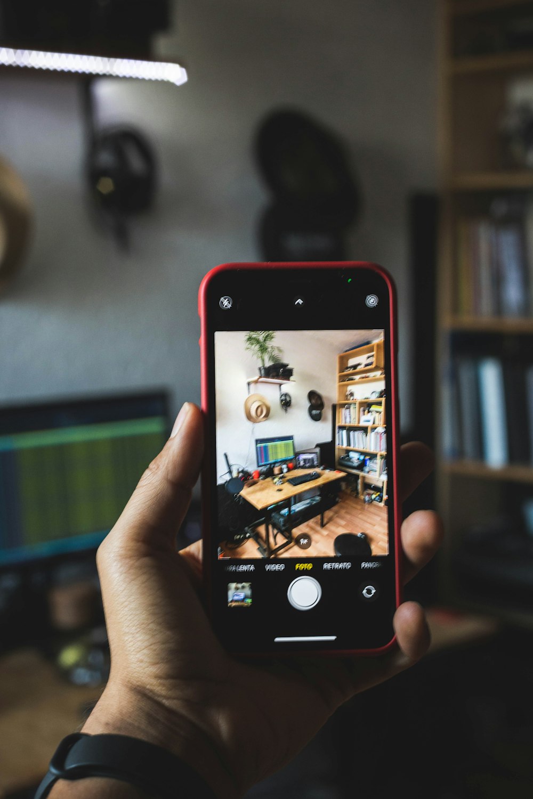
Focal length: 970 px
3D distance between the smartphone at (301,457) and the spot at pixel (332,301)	2.4 inches.
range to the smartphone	14.1 inches.
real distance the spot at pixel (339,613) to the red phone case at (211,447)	3.2 inches.
